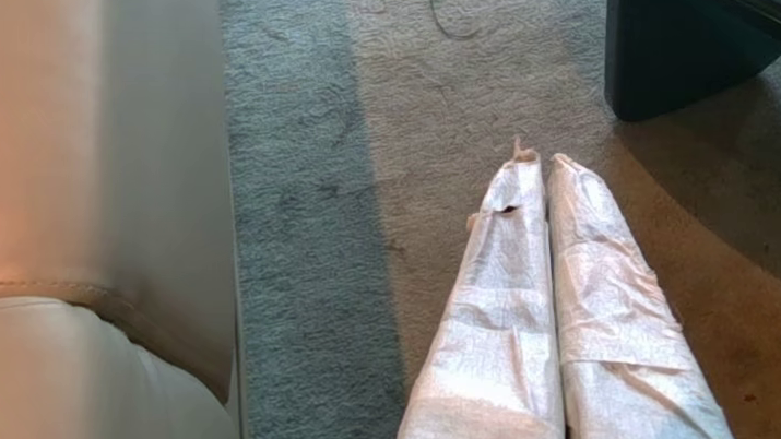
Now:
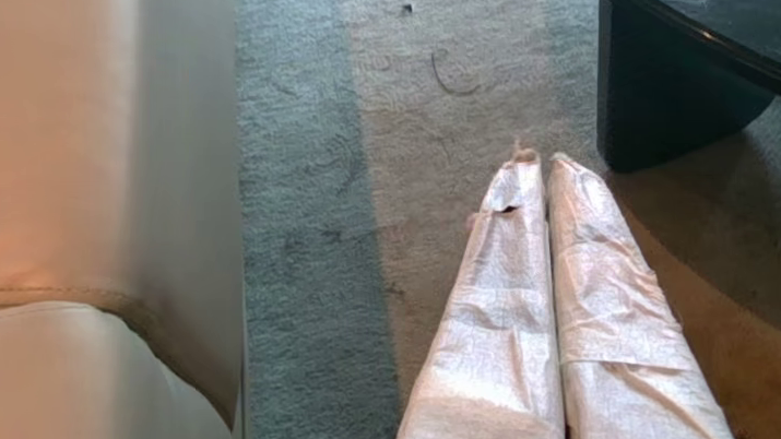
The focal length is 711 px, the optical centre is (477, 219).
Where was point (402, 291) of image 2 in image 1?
[402, 248]
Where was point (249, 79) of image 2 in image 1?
[237, 23]
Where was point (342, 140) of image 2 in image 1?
[337, 89]
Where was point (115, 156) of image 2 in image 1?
[80, 131]
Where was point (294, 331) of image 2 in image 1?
[291, 291]
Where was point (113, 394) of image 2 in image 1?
[86, 396]
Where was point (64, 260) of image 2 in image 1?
[28, 249]
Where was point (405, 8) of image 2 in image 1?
out of view
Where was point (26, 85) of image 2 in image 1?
out of view
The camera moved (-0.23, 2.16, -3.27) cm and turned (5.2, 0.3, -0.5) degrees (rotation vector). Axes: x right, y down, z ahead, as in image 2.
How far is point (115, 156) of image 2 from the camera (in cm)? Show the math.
Match in image 1: (80, 131)
Lens distortion: small
Corrected for the turn = (80, 131) rotated by (-5.2, -0.3, 0.5) degrees = (79, 192)
Parallax in x = 79 - 115 = -36 px
Pixels from centre = 79 - 477 = -398 px
Depth = (focal length × move right - pixels from centre × move ahead) / parallax = (711 × (-0.23) - (-398) × (-3.27)) / (-36) = (-163.53 - 1301.46) / (-36) = -1464.99 / (-36) = 40.7 cm
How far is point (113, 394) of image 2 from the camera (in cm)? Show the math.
Match in image 1: (86, 396)
Lens distortion: small
Corrected for the turn = (86, 396) rotated by (-5.2, -0.3, 0.5) degrees = (69, 463)
Parallax in y = 463 - 394 = 69 px
Pixels from centre = 463 - 219 = 244 px
Depth = (focal length × move down - pixels from centre × move ahead) / parallax = (711 × 2.16 - 244 × (-3.27)) / 69 = (1535.76 - (-797.88)) / 69 = 2333.64 / 69 = 33.8 cm
